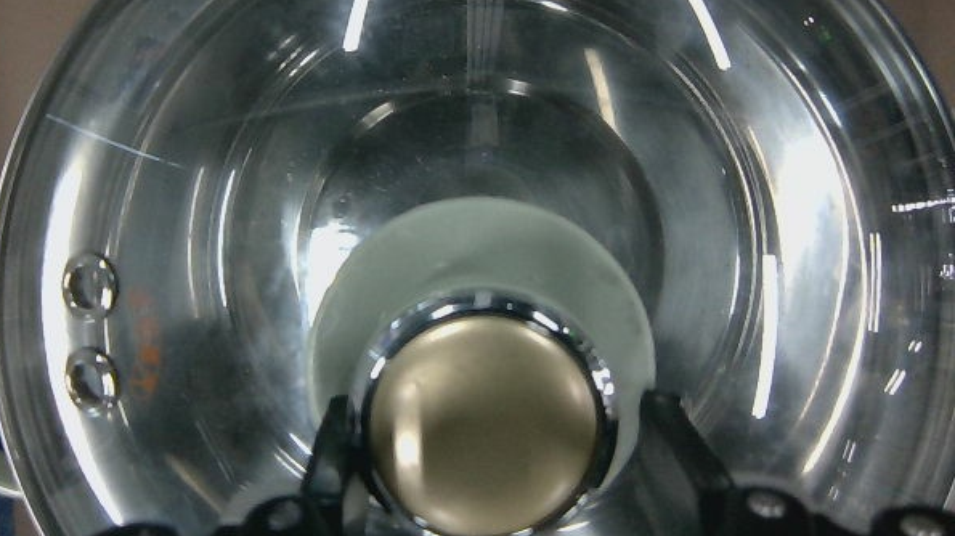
For a straight-on approach to the lid, what lateral and vertical repositioning does the gripper need first? Reply in plain English.
Answer: Roughly 9.2 cm to the left and 3.5 cm up.
From the tips of the fingers, how far forward along the approach axis is the lid? Reply in plain English.
Answer: Around 6.4 cm forward.
